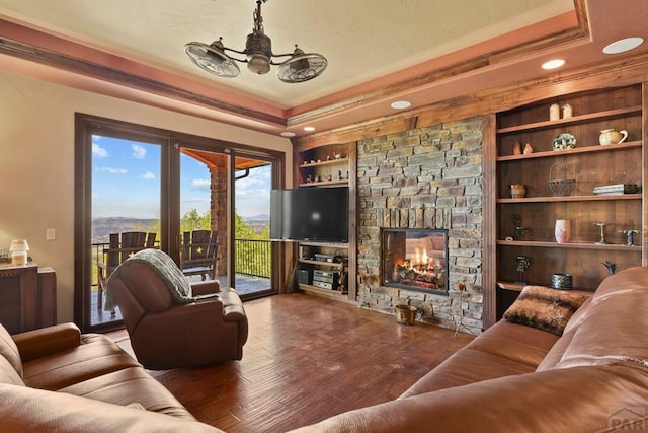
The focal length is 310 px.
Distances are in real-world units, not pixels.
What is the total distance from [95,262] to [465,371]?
395 cm

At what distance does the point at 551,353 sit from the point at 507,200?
7.48 ft

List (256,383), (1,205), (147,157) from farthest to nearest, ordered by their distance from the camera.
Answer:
(147,157)
(1,205)
(256,383)

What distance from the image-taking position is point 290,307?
4559mm

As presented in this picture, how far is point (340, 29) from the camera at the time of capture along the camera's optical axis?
277 cm

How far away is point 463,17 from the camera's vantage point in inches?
103

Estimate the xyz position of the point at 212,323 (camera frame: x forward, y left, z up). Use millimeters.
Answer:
(2619, 931, -893)

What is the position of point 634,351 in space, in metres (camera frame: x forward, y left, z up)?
(0.68, -0.67, -0.29)

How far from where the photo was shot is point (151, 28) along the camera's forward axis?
8.98 ft

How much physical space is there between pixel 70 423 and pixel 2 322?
3.05 m

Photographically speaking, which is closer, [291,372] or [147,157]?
[291,372]

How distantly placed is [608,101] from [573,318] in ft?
8.04

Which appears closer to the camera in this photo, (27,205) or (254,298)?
(27,205)

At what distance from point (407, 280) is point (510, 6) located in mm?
3131

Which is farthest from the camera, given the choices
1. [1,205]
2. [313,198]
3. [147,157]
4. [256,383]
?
[313,198]

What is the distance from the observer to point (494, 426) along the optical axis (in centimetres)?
48

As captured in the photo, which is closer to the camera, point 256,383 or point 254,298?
point 256,383

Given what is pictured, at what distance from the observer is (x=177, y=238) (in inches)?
164

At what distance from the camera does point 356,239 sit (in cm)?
471

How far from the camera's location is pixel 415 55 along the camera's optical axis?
3.23m

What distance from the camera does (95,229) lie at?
11.9ft

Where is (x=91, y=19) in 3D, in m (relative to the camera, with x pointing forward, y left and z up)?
(2.62, 1.93, 1.63)

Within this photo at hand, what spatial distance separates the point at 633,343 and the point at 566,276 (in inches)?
115
